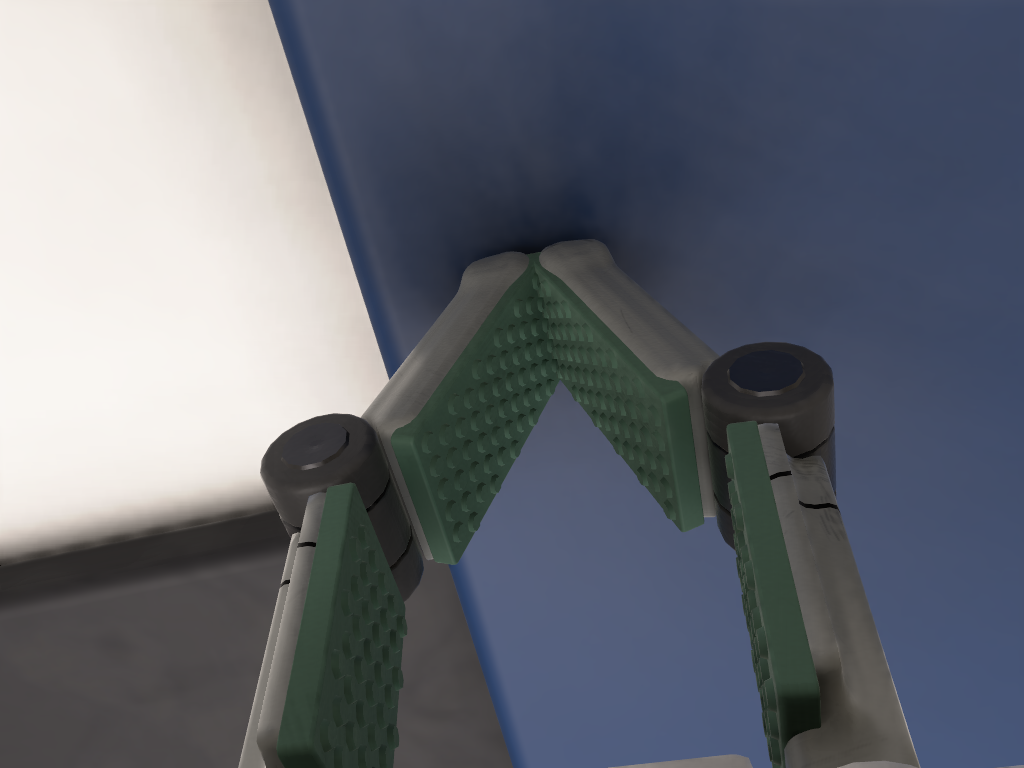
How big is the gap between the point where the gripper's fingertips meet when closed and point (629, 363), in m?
0.036

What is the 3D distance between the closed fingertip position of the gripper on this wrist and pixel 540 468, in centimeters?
3.8

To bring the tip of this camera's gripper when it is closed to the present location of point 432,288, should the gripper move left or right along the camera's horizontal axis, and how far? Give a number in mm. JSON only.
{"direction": "left", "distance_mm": 20}

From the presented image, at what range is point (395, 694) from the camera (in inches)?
4.44

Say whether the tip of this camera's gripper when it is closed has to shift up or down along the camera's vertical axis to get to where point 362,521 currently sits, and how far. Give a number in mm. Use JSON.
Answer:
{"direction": "down", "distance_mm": 26}

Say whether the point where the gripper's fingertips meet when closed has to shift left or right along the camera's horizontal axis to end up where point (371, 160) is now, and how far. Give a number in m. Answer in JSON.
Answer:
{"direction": "left", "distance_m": 0.029}

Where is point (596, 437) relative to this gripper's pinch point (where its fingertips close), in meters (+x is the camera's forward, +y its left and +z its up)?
(0.024, -0.010, -0.019)

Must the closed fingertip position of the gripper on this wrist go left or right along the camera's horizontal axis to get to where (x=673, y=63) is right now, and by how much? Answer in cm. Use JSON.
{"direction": "right", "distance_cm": 2.0}

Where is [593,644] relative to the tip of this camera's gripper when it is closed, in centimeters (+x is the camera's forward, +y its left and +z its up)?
(5.2, -1.2, -6.8)

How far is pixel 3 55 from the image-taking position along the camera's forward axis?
18.1cm

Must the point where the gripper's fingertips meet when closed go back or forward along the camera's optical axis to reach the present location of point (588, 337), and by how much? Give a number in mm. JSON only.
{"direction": "back", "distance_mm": 22}

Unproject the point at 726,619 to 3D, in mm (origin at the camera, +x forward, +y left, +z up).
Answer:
(208, -48, -53)

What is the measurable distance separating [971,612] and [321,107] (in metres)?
0.177

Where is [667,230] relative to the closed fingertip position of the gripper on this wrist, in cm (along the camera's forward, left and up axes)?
(0.4, -2.1, 1.8)

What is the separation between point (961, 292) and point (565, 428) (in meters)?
0.077

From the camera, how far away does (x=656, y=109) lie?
0.151 meters

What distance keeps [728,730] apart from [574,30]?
0.549ft

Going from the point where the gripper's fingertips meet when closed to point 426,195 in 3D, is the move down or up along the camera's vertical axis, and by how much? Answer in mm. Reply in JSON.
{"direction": "up", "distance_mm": 23}

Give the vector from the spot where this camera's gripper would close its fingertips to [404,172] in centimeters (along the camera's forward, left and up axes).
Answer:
(-0.3, 2.4, 2.6)

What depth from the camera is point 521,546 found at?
19.5 cm
